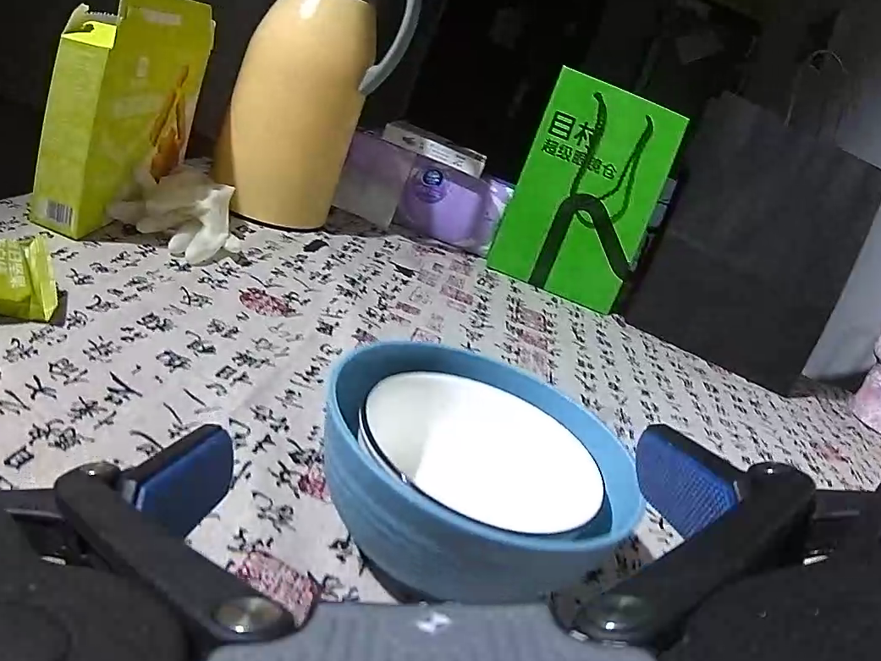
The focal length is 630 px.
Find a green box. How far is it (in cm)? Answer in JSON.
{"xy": [587, 190], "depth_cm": 77.7}
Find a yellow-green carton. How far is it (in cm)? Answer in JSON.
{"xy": [118, 108], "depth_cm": 44.2}
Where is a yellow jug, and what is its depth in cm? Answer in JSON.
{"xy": [305, 99], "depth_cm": 61.3}
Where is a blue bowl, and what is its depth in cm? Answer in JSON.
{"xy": [439, 540], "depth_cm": 21.2}
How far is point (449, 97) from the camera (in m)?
4.597
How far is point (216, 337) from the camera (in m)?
0.403
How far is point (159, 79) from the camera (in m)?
0.499
